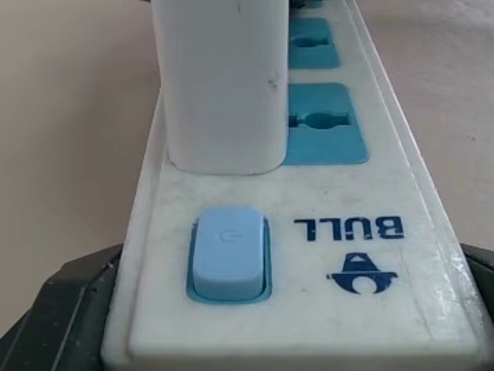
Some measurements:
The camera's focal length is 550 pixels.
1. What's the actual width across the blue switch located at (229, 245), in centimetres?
Best guess: 1.1 cm.
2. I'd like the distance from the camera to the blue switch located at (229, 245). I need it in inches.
I'd say 3.4 in.
